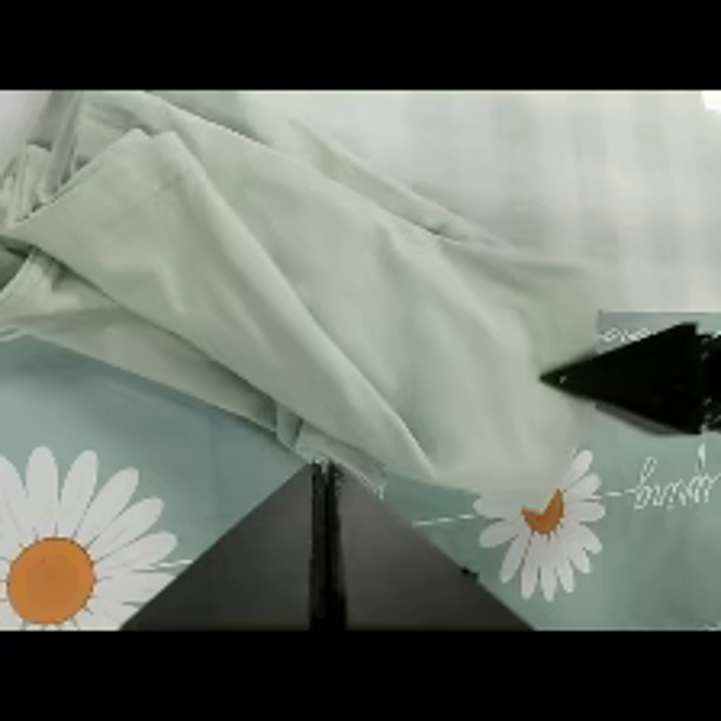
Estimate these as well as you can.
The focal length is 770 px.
- Please tell me the depth of the surface at x=175, y=403 as seen from the camera.
[A] 38.7 cm
[B] 82.0 cm
- [A]
- Please tell me the depth of the surface at x=156, y=416 as seen from the camera.
[A] 17.2 cm
[B] 25.6 cm
[C] 38.1 cm
- [C]
- Please tell me the depth of the surface at x=156, y=204 as seen from the camera.
[A] 78.5 cm
[B] 167.8 cm
[C] 36.7 cm
- [C]
- Please tell me the depth of the surface at x=436, y=214 as seen from the camera.
[A] 48.9 cm
[B] 85.3 cm
[C] 28.0 cm
[D] 16.1 cm
- [A]
- Please tell me the depth of the surface at x=609, y=197 as seen from the camera.
[A] 109.7 cm
[B] 59.0 cm
[C] 203.9 cm
- [B]
- Please tell me the depth of the surface at x=413, y=503 as seen from the camera.
[A] 24.1 cm
[B] 12.8 cm
[C] 45.5 cm
- [C]
- More than 80 cm between the camera and the surface at x=178, y=561?
[A] Yes
[B] No
- [B]
